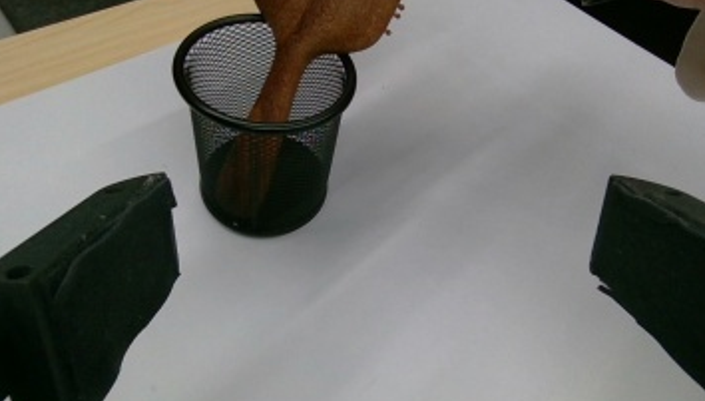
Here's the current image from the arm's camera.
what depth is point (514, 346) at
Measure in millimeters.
It's roughly 258 millimeters from the lens.

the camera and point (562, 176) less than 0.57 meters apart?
yes

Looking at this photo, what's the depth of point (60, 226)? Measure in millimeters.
I'd say 69 millimeters.

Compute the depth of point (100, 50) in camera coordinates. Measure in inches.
Point (100, 50) sits about 14.5 inches away.

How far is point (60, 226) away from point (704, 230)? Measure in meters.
Approximately 0.101 meters.

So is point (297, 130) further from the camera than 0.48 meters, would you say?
no

